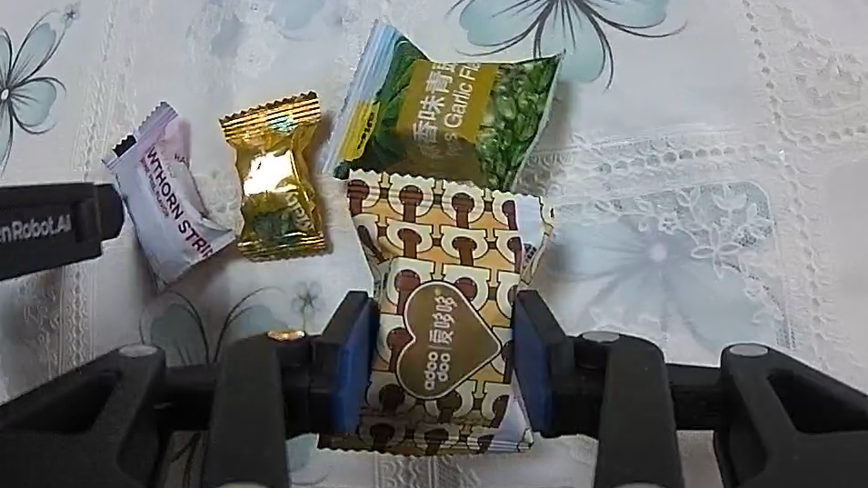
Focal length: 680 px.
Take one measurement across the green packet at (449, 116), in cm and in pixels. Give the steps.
Real size ≈ 6.1 cm
Edges: (347, 97), (539, 134)
Apparent size = √((539 - 347)² + (134 - 97)²) = 196 px
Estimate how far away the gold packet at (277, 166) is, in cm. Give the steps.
Real size ≈ 5.1 cm
Edges: (268, 103), (291, 257)
Apparent size = √((291 - 268)² + (257 - 103)²) = 156 px
Distance = focal length × real size / apparent size = 680 × 5.1 / 156 = 22.2 cm
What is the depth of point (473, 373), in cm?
13.1
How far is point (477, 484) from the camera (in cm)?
17.8
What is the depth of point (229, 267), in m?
0.217
